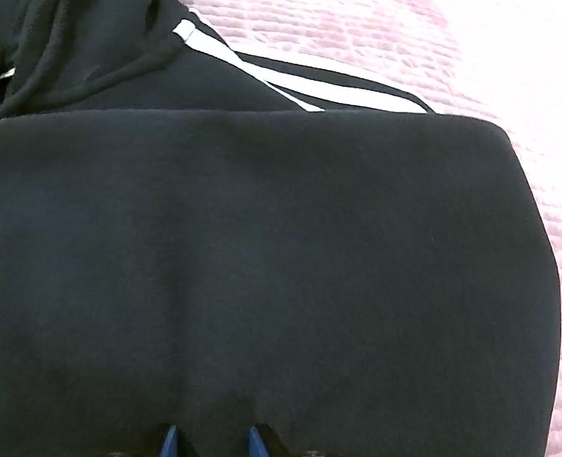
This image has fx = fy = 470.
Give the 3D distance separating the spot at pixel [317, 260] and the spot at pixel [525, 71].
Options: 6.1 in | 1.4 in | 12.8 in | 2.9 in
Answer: 12.8 in
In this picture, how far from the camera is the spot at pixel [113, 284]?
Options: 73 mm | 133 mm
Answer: 133 mm
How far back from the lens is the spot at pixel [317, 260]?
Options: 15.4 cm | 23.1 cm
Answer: 15.4 cm
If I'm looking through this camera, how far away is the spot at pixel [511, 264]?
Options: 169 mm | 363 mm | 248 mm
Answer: 169 mm
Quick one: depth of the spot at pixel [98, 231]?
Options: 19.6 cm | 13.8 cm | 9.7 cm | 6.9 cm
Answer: 13.8 cm
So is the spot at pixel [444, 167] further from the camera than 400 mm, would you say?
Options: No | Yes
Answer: No
